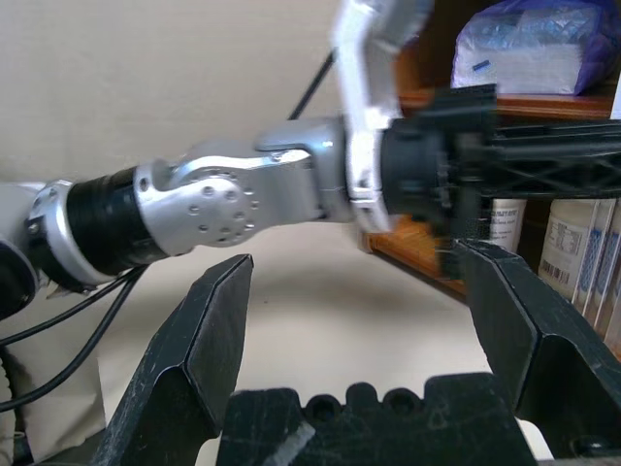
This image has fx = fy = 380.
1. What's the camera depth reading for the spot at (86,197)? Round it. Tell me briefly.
I'd say 0.20 meters.
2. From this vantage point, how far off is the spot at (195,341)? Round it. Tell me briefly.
I'd say 0.07 meters.
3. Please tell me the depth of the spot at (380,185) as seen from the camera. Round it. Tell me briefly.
The spot at (380,185) sits about 0.17 meters away.
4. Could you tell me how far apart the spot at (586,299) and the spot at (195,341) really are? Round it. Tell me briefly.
Straight line: 0.24 meters.
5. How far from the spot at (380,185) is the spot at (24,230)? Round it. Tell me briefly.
Approximately 0.18 meters.
